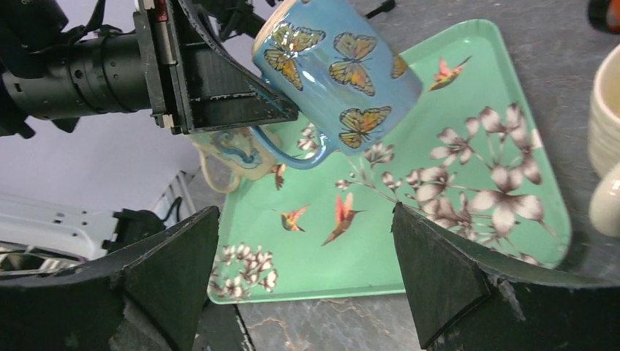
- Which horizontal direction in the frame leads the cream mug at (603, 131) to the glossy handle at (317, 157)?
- left
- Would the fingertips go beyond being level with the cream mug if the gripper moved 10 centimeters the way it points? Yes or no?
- yes
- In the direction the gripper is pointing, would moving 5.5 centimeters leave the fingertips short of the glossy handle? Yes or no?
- yes
